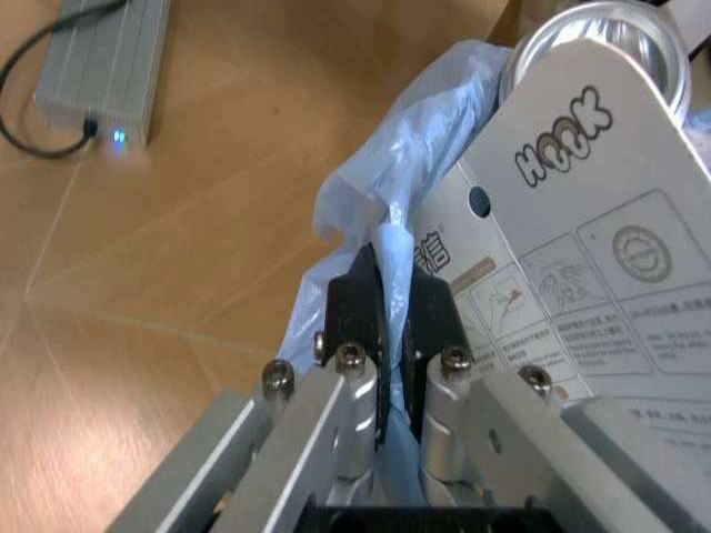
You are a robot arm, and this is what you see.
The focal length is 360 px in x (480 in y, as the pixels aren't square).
Measured in 3D, the distance from the spot at pixel column 301, row 210 to the spot at pixel column 71, row 234 is 334 millimetres.
The spot at pixel column 201, row 230 lies at a distance from the spot at pixel column 254, row 156 of about 142 millimetres.
The spot at pixel column 301, row 210 is farther from the camera than the spot at pixel column 71, row 234 by 141 millimetres.
Between the spot at pixel column 201, row 230 and the spot at pixel column 449, row 166, the greater distance from the camera belongs to the spot at pixel column 201, row 230.
